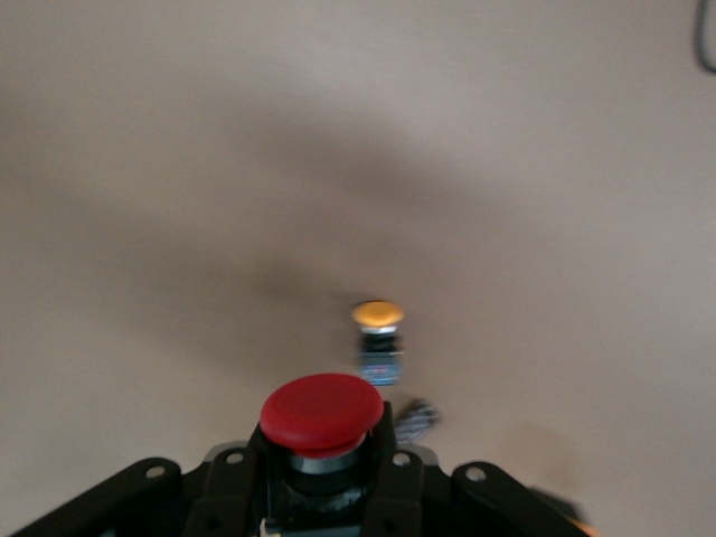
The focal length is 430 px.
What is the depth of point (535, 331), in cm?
43.5
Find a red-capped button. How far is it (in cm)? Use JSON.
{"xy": [319, 416], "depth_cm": 12.6}
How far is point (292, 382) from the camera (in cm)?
14.6
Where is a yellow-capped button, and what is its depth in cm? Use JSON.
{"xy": [376, 313], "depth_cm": 40.7}
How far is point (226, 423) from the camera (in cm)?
48.4
